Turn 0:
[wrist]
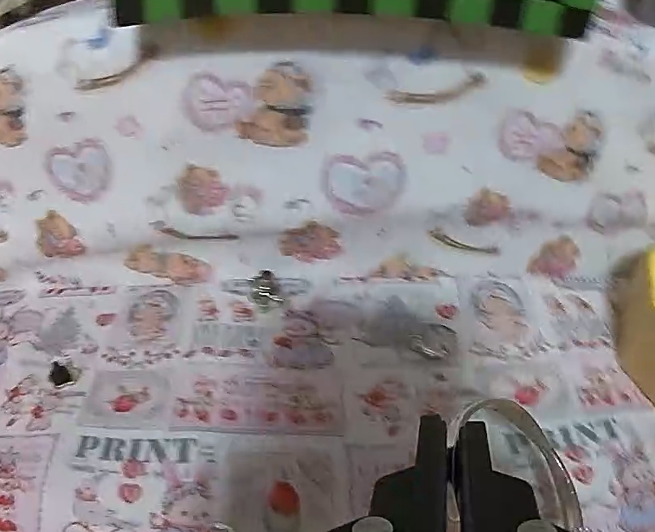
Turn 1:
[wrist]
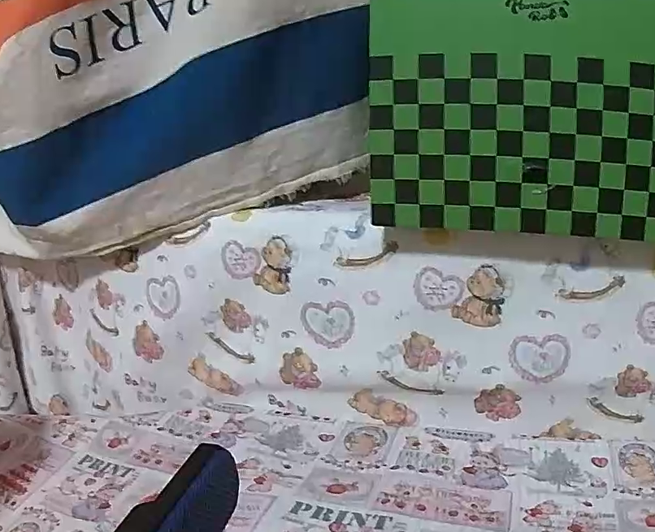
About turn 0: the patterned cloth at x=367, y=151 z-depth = 21 cm
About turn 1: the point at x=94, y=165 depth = 32 cm
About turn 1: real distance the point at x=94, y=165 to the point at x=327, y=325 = 20 cm
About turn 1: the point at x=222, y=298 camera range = 34 cm
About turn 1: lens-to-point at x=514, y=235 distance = 26 cm
